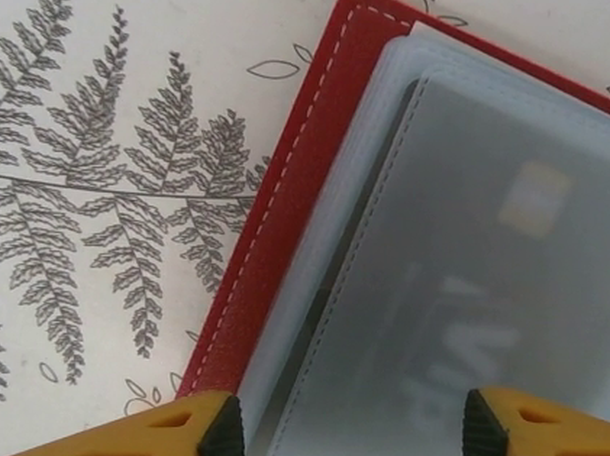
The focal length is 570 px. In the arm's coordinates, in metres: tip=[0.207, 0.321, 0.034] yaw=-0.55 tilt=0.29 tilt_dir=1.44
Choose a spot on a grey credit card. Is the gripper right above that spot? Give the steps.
Grey credit card: at (538, 284)
Spot straight below the gripper: (361, 381)
Offset right in the image: about 0.030 m
Offset up in the image: about 0.020 m
Image right, in the arm's axes = (cos(yaw), sin(yaw)) = (cos(-0.55), sin(-0.55)) = (0.853, -0.523)
Image up, in the arm's axes = (-sin(yaw), cos(yaw)) = (0.523, 0.853)
Move = offset right * image right + offset up * image up = 0.030 * (0.853, -0.523) + 0.020 * (0.523, 0.853) = (0.036, 0.001) m
Target = tip + move = (0.207, 0.321) + (0.036, 0.001) = (0.243, 0.322) m
Distance to move = sqrt(0.036^2 + 0.001^2) = 0.036 m
Lined up (within 0.02 m)? 0.036 >= 0.02, so no
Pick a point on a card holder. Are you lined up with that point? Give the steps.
Card holder: at (299, 168)
Spot straight below the gripper: (361, 381)
Offset right in the image: about -0.012 m
Offset up in the image: about 0.038 m
Image right, in the arm's axes = (cos(yaw), sin(yaw)) = (cos(-0.55), sin(-0.55)) = (0.853, -0.523)
Image up, in the arm's axes = (-sin(yaw), cos(yaw)) = (0.523, 0.853)
Move = offset right * image right + offset up * image up = -0.012 * (0.853, -0.523) + 0.038 * (0.523, 0.853) = (0.010, 0.039) m
Target = tip + move = (0.207, 0.321) + (0.010, 0.039) = (0.217, 0.360) m
Distance to move = sqrt(0.010^2 + 0.039^2) = 0.040 m
Lined up (within 0.02 m)? 0.040 >= 0.02, so no
